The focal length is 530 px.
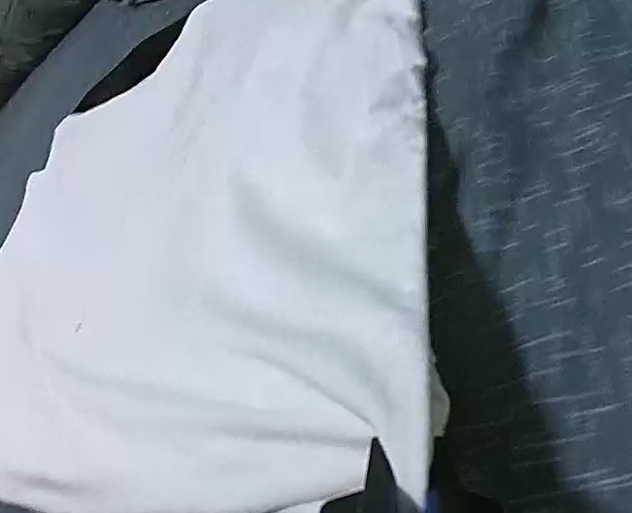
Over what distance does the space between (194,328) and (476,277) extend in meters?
0.121

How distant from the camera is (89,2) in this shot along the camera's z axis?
855mm

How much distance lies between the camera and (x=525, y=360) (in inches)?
5.91

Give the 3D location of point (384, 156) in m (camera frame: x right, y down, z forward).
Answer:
(0.028, -0.042, 0.217)

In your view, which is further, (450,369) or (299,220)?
(299,220)

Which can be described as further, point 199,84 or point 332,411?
point 199,84

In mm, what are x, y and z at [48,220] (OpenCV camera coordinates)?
(-233, -36, 418)

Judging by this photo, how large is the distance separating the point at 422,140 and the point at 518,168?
43mm

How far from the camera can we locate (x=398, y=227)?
7.52 inches

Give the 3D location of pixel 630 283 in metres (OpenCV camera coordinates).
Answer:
(0.093, 0.006, 0.138)

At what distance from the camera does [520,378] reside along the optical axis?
148 mm

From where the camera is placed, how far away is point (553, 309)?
15.2 centimetres

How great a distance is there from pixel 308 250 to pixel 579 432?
0.398ft

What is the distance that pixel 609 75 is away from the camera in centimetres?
17.7

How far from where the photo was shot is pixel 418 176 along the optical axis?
7.93 inches

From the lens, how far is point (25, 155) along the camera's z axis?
2.189ft

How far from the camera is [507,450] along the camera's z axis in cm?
13.9

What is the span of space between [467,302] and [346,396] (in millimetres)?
53

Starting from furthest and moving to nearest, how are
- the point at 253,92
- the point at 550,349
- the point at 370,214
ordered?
the point at 253,92 > the point at 370,214 > the point at 550,349

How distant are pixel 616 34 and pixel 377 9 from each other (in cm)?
13.5

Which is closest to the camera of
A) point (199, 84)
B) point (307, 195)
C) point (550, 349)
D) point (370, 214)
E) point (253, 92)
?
point (550, 349)

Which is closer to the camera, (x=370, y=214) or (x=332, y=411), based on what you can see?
(x=332, y=411)

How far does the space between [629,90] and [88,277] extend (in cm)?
31.8
